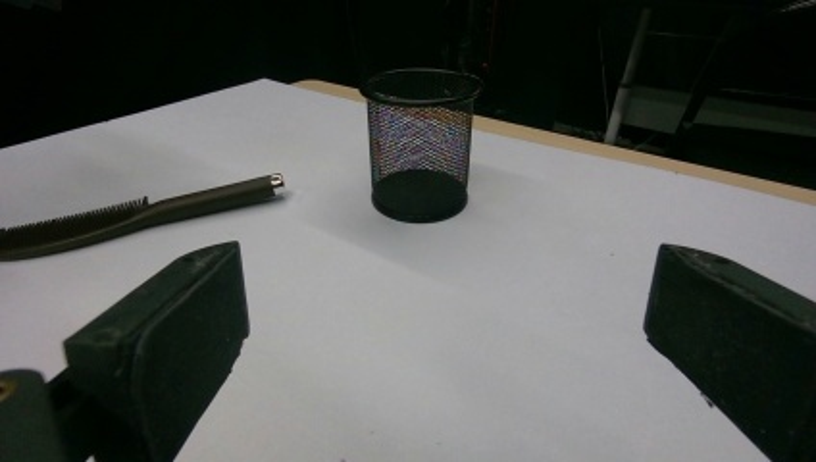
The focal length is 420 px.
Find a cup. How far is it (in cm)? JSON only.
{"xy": [420, 145], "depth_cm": 29.6}
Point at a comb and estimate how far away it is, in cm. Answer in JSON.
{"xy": [124, 216], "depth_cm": 32.3}
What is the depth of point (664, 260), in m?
0.083
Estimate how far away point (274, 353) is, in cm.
23.0
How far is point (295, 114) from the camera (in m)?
0.542
